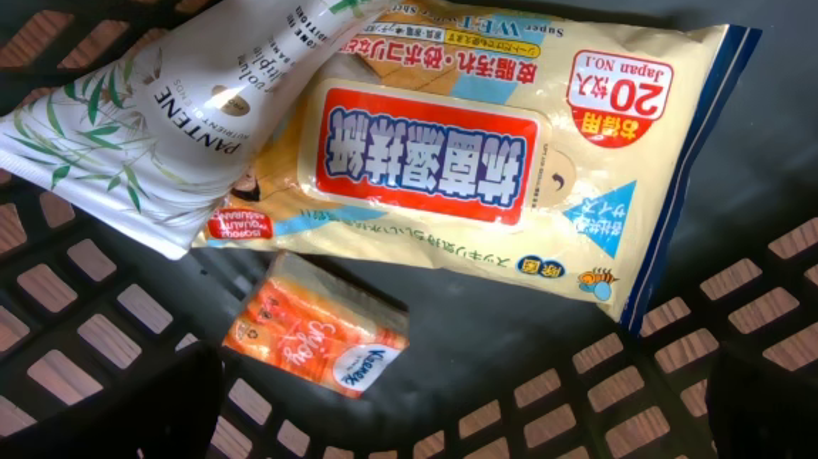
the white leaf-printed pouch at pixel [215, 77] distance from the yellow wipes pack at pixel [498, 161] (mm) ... 99
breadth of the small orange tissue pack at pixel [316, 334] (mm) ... 72
